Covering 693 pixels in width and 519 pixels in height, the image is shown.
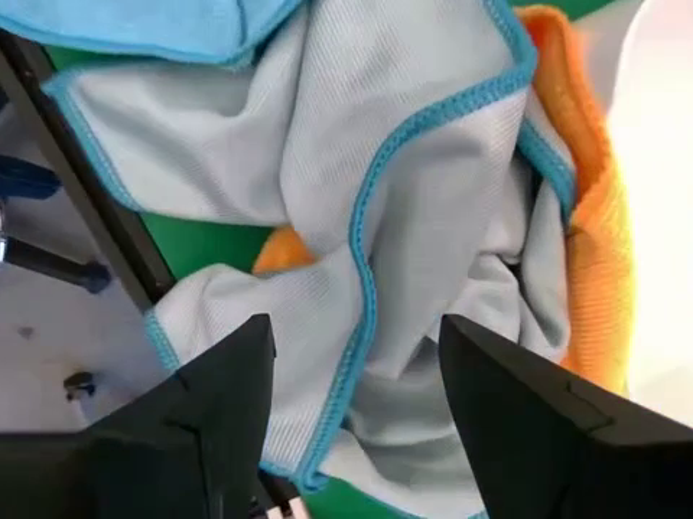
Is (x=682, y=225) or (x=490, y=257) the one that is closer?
(x=490, y=257)

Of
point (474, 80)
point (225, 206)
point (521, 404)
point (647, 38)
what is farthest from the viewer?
point (647, 38)

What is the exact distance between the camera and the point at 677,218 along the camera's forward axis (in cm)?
22.2

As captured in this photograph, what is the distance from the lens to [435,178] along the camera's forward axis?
0.134 meters

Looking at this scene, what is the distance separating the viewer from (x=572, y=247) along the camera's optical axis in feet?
0.511

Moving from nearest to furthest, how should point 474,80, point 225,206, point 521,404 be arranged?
point 521,404, point 474,80, point 225,206

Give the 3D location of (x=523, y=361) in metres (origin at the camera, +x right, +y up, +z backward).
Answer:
(0.030, -0.017, -0.081)

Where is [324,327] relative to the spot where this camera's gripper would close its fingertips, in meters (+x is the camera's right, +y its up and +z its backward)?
(-0.010, -0.002, -0.031)

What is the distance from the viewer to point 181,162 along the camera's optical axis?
6.22 inches

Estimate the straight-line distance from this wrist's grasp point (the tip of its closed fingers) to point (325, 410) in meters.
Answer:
0.045

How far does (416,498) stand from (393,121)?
125 mm

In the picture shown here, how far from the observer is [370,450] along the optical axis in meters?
0.160

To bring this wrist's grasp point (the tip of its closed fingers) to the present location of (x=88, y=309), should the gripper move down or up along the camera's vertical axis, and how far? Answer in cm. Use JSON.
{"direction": "down", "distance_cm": 8.8}

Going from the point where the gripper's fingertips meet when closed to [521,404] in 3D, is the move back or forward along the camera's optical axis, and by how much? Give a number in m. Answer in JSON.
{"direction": "back", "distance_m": 0.033}

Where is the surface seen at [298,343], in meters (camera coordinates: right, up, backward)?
(-0.015, -0.026, -0.143)

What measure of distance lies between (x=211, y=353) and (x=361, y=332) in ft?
0.204

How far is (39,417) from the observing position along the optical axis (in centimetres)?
99.9

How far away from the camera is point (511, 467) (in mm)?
81

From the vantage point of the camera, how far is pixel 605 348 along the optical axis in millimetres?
170

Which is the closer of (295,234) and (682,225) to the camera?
(295,234)

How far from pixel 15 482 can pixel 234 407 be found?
0.124ft

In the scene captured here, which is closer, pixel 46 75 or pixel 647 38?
pixel 46 75

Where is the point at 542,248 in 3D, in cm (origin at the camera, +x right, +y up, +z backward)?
(6.2, 0.3, -15.3)

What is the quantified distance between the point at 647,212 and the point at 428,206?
140 millimetres

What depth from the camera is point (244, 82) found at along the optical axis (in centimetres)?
15.4

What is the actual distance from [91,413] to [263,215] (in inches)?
42.22

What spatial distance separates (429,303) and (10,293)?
1.071 m
